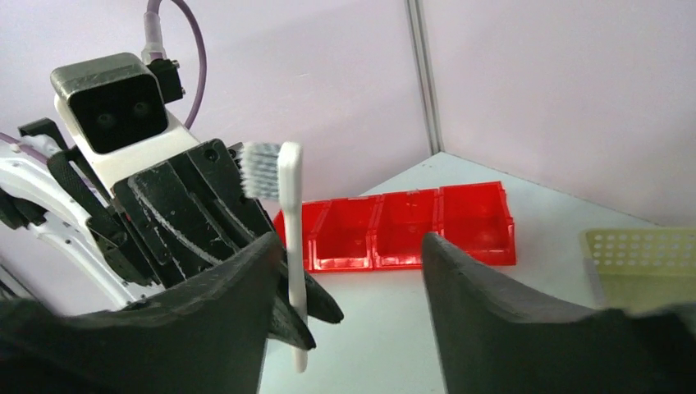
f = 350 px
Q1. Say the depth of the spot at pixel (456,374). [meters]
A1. 0.102m

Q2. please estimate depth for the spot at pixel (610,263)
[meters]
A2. 0.525m

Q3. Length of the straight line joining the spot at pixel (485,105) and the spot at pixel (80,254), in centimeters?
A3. 82.5cm

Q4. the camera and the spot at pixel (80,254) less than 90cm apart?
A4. Yes

